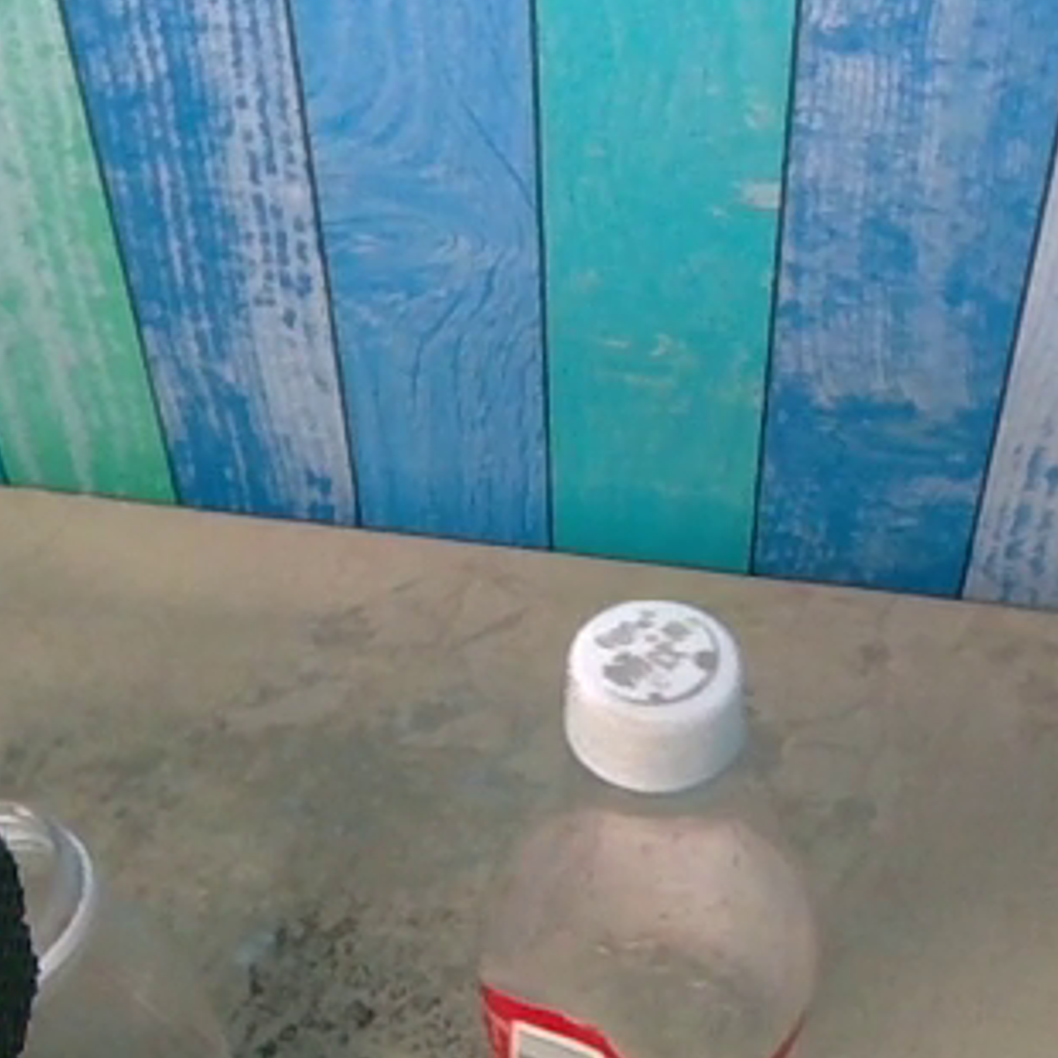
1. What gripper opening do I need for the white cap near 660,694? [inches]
Maybe 1.2 inches.
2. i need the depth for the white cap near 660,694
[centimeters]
Roughly 22.8 centimeters.
